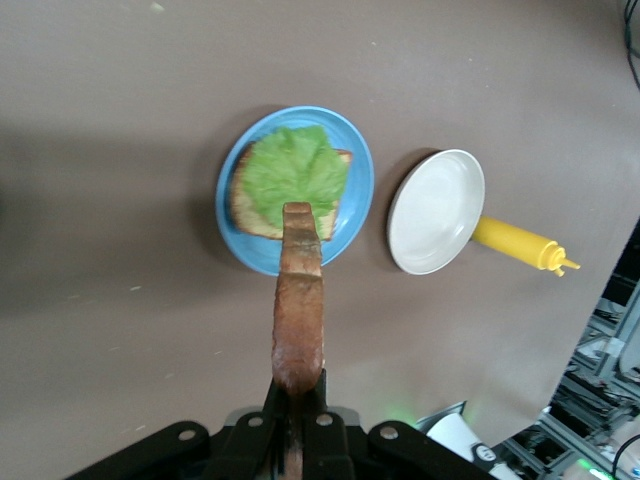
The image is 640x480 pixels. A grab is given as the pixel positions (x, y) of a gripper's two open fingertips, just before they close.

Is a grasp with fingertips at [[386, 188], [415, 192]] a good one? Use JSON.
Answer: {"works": true}

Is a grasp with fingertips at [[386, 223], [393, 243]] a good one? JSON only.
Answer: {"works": false, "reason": "too_narrow"}

